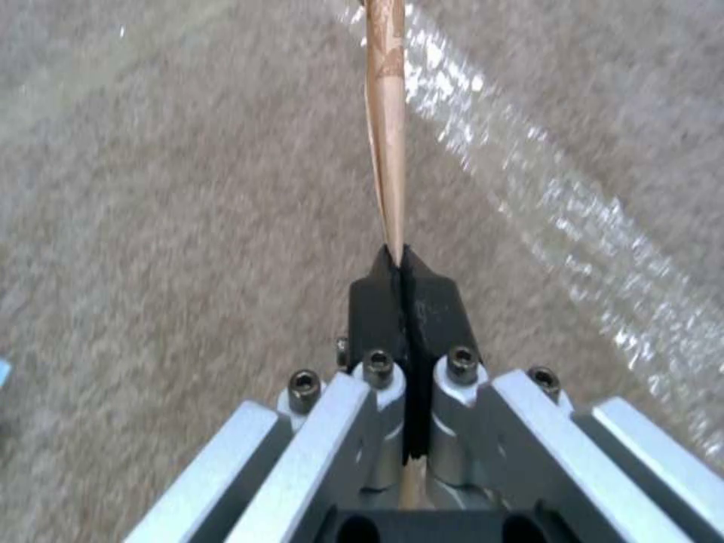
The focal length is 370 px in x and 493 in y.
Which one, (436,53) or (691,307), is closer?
(691,307)

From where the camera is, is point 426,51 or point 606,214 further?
point 426,51

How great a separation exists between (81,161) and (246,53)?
0.099 meters

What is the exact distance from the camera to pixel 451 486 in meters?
0.097

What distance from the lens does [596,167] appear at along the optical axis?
172 mm

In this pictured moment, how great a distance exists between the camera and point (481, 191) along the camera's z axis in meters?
0.175

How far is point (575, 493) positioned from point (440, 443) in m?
0.039

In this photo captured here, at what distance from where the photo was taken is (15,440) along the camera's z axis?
152 mm

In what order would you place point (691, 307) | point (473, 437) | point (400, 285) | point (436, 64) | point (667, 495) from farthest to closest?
point (436, 64)
point (691, 307)
point (400, 285)
point (473, 437)
point (667, 495)

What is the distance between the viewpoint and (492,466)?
8.0 cm

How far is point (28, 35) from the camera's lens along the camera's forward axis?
0.753 ft

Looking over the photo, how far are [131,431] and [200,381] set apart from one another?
0.099ft

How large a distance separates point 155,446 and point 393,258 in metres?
0.109

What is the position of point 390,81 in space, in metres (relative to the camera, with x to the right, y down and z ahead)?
(0.010, -0.051, 0.132)

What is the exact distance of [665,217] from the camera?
16.2cm

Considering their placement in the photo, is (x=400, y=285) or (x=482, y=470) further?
(x=400, y=285)

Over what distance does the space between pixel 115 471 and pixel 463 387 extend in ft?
0.455

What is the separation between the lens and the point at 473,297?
158mm

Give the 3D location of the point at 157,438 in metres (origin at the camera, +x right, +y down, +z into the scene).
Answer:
(-0.081, 0.050, 0.145)

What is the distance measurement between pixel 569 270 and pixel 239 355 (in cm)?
14.4

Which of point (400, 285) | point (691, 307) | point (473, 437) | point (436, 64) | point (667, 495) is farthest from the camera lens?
point (436, 64)

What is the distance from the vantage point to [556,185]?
17.1 cm

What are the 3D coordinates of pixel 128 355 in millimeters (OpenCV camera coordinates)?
(-103, 28, 160)
